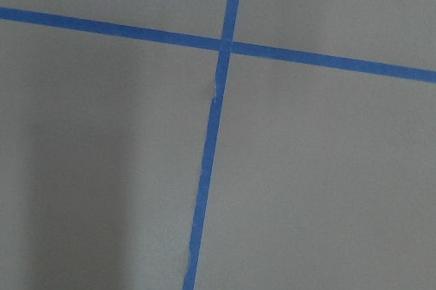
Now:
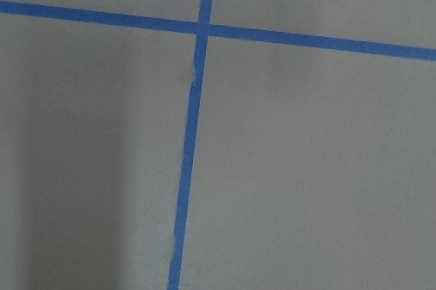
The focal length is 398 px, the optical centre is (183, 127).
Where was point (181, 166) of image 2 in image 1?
[198, 181]
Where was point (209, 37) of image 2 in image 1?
[232, 54]
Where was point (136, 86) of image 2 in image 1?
[157, 100]
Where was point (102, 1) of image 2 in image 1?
[127, 14]
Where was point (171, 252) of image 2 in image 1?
[185, 266]
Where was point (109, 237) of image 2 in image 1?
[123, 250]
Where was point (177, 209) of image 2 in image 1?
[193, 224]
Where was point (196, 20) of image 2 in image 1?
[219, 37]
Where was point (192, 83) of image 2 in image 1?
[213, 100]
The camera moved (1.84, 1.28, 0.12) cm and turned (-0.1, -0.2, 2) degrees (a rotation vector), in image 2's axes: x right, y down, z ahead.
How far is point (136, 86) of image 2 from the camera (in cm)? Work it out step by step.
Same point in image 1: (157, 100)
Lens distortion: small
Corrected for the turn = (157, 100) rotated by (0.1, 0.2, -2) degrees = (157, 100)
Parallax in x = 157 - 136 = 21 px
Pixels from centre = 157 - 183 = -26 px
Depth = (focal length * move right - pixels from centre * move ahead) / parallax = (398 * 1.84 - (-26) * 0.12) / 21 = (732.32 - (-3.12)) / 21 = 735.44 / 21 = 35.0 cm
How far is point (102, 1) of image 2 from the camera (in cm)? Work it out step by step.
Same point in image 1: (127, 14)
Lens distortion: small
Corrected for the turn = (127, 14) rotated by (0.1, 0.2, -2) degrees = (124, 15)
Parallax in x = 124 - 102 = 22 px
Pixels from centre = 124 - 183 = -59 px
Depth = (focal length * move right - pixels from centre * move ahead) / parallax = (398 * 1.84 - (-59) * 0.12) / 22 = (732.32 - (-7.08)) / 22 = 739.4 / 22 = 33.6 cm
